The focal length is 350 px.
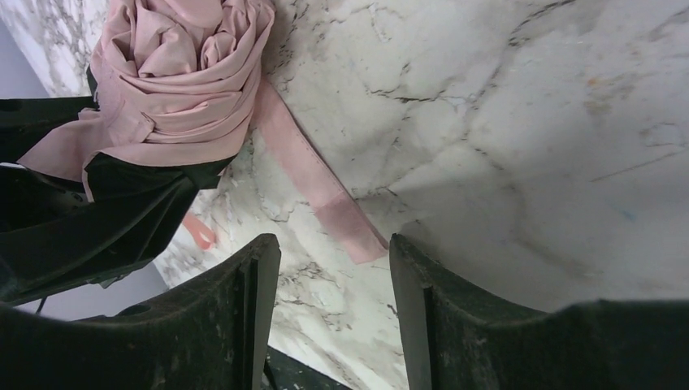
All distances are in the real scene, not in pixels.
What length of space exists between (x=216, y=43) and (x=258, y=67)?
0.029 meters

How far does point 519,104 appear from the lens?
92mm

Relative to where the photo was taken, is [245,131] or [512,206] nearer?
[512,206]

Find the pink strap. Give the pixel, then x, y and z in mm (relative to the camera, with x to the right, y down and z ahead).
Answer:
(321, 183), at (-12, -6, 169)

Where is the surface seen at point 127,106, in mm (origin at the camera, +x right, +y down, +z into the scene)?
(-85, -35, 136)

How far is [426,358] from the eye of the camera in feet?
0.273

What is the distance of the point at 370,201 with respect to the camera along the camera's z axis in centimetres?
15.1

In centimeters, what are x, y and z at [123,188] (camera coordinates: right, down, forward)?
(-10.2, -0.4, 16.0)

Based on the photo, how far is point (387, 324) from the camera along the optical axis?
18.9 cm

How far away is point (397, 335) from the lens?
0.187 metres

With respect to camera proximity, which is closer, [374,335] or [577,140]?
[577,140]

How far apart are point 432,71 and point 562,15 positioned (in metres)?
0.035

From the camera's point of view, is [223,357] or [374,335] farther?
[374,335]

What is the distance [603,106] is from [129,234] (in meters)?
0.205

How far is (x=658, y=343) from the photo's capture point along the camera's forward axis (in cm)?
3.0

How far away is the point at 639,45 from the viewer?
71 millimetres

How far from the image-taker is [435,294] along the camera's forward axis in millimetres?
82

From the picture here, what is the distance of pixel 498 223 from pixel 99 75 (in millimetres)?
166
